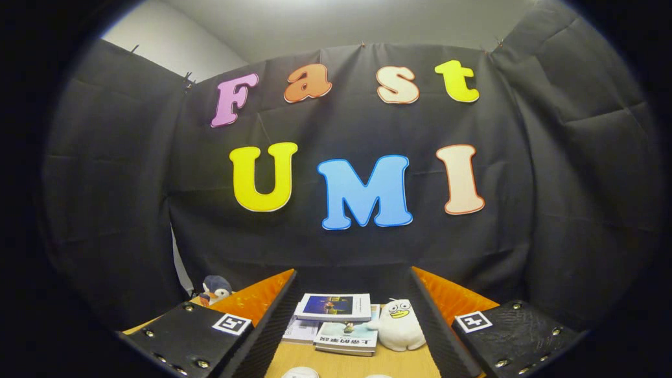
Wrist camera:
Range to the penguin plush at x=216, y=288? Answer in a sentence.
The distance between the lens and the penguin plush at x=216, y=288 is 55.2 centimeters.
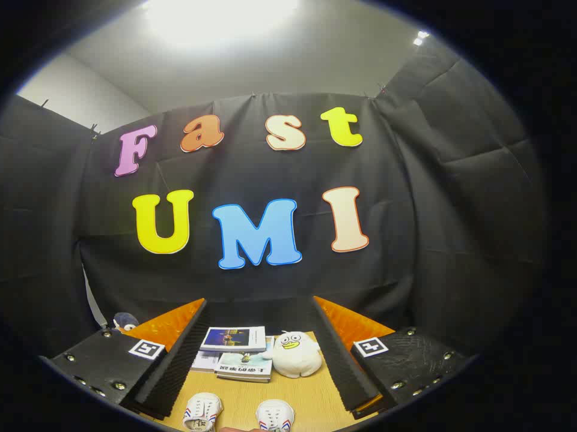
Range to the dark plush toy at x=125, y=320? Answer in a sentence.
The distance between the lens and the dark plush toy at x=125, y=320 is 41.5 centimeters.
